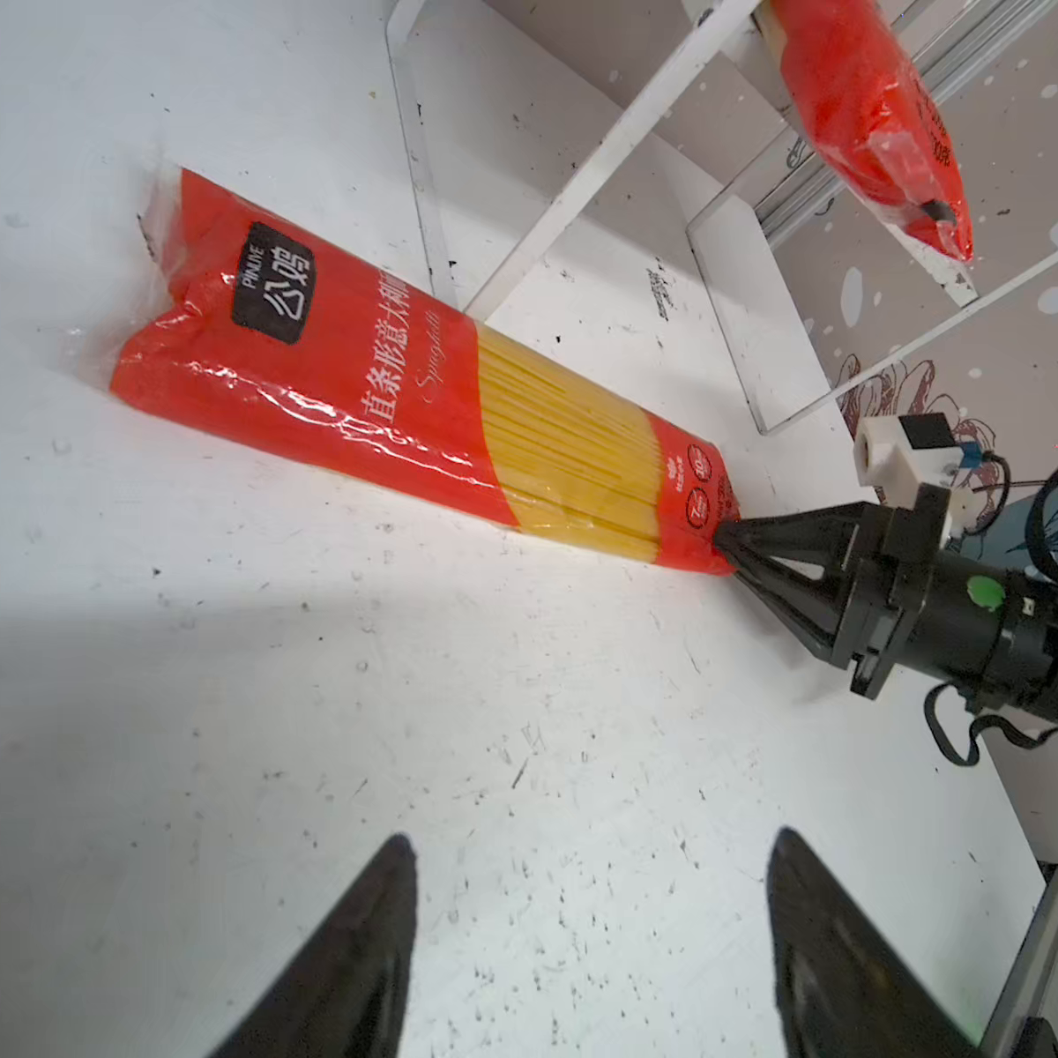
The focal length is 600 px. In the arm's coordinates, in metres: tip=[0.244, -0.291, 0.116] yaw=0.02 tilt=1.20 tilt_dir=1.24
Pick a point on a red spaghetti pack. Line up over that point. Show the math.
Red spaghetti pack: at (878, 137)
Going straight down, the gripper lands at: (323, 902)
Error right in the picture ≈ 0.039 m
Error up in the picture ≈ 0.153 m
Picture right, in the arm's axes = (cos(yaw), sin(yaw)) = (cos(0.02), sin(0.02)) = (1.000, 0.020)
Picture up, in the arm's axes = (-sin(yaw), cos(yaw)) = (-0.020, 1.000)
Move = error right × picture right + error up × picture up = 0.039 × (1.000, 0.020) + 0.153 × (-0.020, 1.000) = (0.036, 0.154) m
Goal = tip + move = (0.244, -0.291) + (0.036, 0.154) = (0.280, -0.137) m
Distance to move = √(0.036² + 0.154²) = 0.158 m
Lined up before the move (within 0.02 m)? 0.158 ≥ 0.02, so no
